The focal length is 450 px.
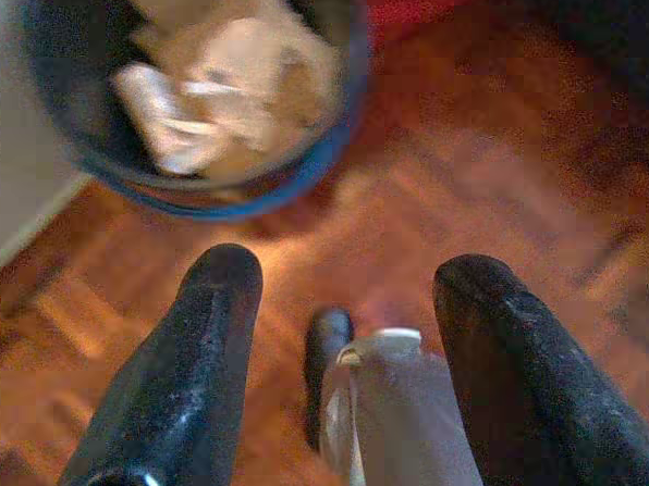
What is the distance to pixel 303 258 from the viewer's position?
0.667m

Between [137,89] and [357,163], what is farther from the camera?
[357,163]

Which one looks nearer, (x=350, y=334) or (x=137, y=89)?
(x=137, y=89)

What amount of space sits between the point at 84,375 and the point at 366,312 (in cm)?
44.2

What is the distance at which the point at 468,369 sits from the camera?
0.086 meters

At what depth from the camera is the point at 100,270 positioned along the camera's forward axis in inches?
26.68

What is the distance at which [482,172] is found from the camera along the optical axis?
0.672 meters

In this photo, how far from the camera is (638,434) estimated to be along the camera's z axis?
0.178ft

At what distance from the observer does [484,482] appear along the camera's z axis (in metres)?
0.076

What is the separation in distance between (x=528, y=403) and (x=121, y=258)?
70.5 cm

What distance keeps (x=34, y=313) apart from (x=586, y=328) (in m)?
0.846

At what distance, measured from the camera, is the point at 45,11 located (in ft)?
1.372

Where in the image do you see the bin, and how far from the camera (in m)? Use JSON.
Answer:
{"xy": [200, 86], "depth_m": 0.519}

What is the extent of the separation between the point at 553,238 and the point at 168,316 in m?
0.700

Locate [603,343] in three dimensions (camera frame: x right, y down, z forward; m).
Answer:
(0.415, 0.149, 0.651)

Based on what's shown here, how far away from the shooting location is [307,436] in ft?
2.117

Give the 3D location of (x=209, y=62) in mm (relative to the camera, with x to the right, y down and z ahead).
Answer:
(-135, -211, 514)

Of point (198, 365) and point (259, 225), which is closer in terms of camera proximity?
point (198, 365)
